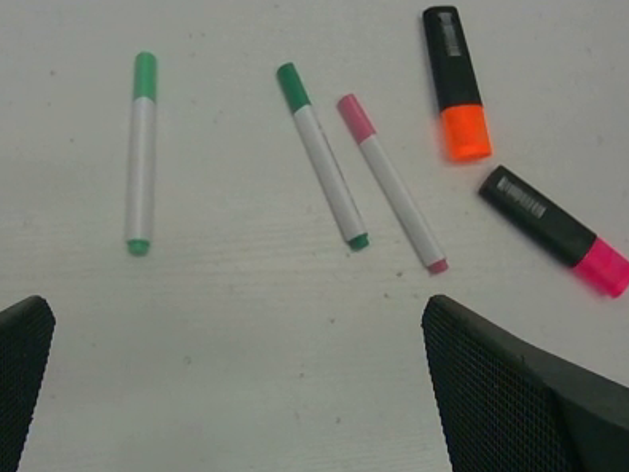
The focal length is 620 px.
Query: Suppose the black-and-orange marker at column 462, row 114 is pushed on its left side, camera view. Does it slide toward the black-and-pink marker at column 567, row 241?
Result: Yes
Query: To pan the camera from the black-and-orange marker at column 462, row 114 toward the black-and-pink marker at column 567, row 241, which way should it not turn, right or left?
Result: Left
